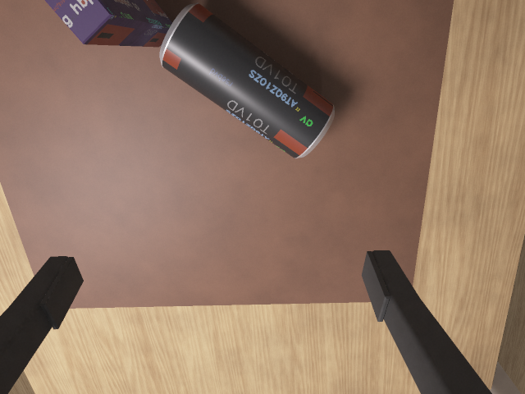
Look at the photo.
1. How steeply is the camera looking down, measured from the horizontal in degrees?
67 degrees.
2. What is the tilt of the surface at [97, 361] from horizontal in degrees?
0 degrees.
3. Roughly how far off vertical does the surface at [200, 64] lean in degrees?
79 degrees.
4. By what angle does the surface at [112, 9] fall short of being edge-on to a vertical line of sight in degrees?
1 degree.
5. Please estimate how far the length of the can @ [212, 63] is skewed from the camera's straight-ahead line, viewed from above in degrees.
59 degrees.
